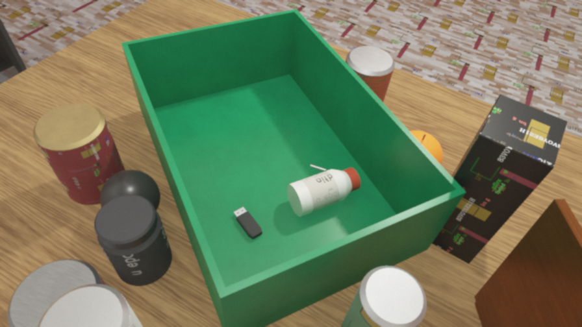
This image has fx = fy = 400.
<question>Does the jar located at (134, 239) or the bottle located at (321, 190) sit farther from the camera?
[A] the jar [B] the bottle</question>
<answer>B</answer>
<question>distance from camera to the point at (493, 152)?
[A] 371 mm [B] 251 mm</question>
<answer>A</answer>
<question>I want to know how far the box located at (499, 173) is from the bottle located at (321, 190).
[A] 910 mm [B] 196 mm [C] 1963 mm [D] 422 mm</question>
<answer>B</answer>
<question>Is the box located at (499, 173) more distant from the camera than 200 mm?
[A] Yes [B] No</question>
<answer>A</answer>
